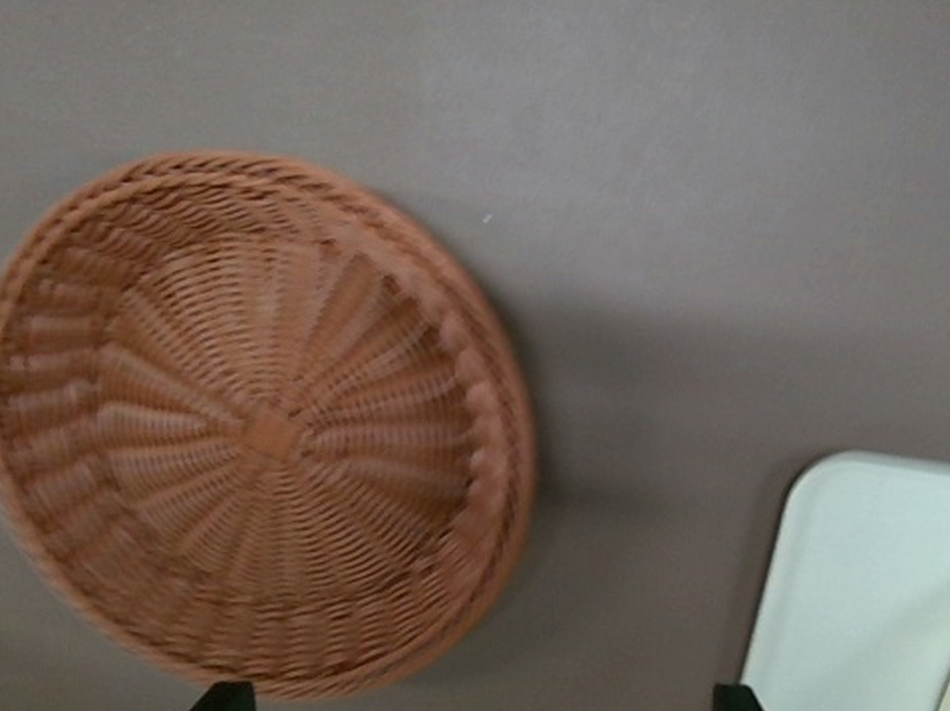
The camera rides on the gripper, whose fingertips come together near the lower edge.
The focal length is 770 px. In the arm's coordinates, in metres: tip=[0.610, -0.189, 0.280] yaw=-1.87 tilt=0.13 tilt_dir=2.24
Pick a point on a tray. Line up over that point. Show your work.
Tray: at (861, 576)
Going straight down, the gripper lands at: (559, 405)
Error right in the image ≈ 0.175 m
Error up in the image ≈ -0.103 m
Image right, in the arm's axes = (cos(yaw), sin(yaw)) = (cos(-1.87), sin(-1.87)) = (-0.295, -0.956)
Image up, in the arm's axes = (-sin(yaw), cos(yaw)) = (0.956, -0.295)
Move = error right × image right + error up × image up = 0.175 × (-0.295, -0.956) + (-0.103) × (0.956, -0.295) = (-0.150, -0.137) m
Goal = tip + move = (0.610, -0.189) + (-0.150, -0.137) = (0.460, -0.326) m
Length of the move = √((-0.150)² + (-0.137)²) = 0.203 m
Already lined up (within 0.02 m)? 0.203 ≥ 0.02, so no
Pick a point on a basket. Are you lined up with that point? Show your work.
Basket: at (255, 416)
Going straight down, the gripper lands at: (559, 405)
Error right in the image ≈ -0.170 m
Error up in the image ≈ -0.003 m
Image right, in the arm's axes = (cos(yaw), sin(yaw)) = (cos(-1.87), sin(-1.87)) = (-0.295, -0.956)
Image up, in the arm's axes = (-sin(yaw), cos(yaw)) = (0.956, -0.295)
Move = error right × image right + error up × image up = -0.170 × (-0.295, -0.956) + (-0.003) × (0.956, -0.295) = (0.047, 0.163) m
Goal = tip + move = (0.610, -0.189) + (0.047, 0.163) = (0.657, -0.026) m
Length of the move = √(0.047² + 0.163²) = 0.170 m
Lined up (within 0.02 m)? 0.170 ≥ 0.02, so no
